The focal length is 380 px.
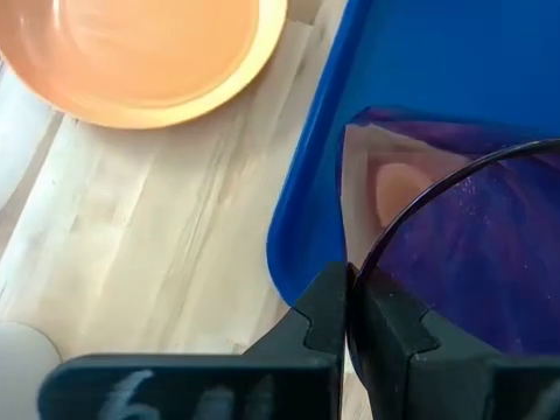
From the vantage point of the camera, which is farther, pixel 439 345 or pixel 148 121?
pixel 148 121

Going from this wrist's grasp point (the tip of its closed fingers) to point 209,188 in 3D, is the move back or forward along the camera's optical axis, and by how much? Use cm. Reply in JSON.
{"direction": "forward", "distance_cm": 23.9}

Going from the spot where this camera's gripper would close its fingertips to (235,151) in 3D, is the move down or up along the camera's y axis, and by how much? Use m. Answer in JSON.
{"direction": "up", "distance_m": 0.074}

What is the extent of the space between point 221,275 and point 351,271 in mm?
255

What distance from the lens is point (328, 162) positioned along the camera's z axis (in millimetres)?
346

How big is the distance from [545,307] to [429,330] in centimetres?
8.6

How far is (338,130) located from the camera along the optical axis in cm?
34.9

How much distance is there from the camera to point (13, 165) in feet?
1.15

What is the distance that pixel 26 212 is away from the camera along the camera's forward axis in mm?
347

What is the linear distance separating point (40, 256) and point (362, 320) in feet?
1.12

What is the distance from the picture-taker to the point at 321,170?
1.131ft

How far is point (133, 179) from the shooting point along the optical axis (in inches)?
13.75

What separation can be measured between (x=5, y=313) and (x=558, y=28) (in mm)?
580

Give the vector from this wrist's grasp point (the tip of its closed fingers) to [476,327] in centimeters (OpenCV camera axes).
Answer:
(4.5, 2.0, 1.3)

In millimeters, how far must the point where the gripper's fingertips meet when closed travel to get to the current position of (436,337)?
47

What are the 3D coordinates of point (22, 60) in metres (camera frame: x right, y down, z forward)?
(-0.214, -0.125, 0.337)

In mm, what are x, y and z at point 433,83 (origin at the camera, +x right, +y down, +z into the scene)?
(149, -123, 352)

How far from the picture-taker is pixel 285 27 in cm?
36.2

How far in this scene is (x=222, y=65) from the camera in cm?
35.8

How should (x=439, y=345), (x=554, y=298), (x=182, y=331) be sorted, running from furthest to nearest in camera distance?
(x=182, y=331) > (x=554, y=298) > (x=439, y=345)

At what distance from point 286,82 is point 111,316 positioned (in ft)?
0.85

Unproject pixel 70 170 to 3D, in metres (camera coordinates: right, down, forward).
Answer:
(-0.183, -0.034, 0.351)

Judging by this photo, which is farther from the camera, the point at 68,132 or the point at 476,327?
the point at 68,132

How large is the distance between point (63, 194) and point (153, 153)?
84 mm

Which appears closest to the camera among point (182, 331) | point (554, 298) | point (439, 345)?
point (439, 345)

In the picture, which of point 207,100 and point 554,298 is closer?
point 554,298

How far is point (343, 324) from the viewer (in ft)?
0.23
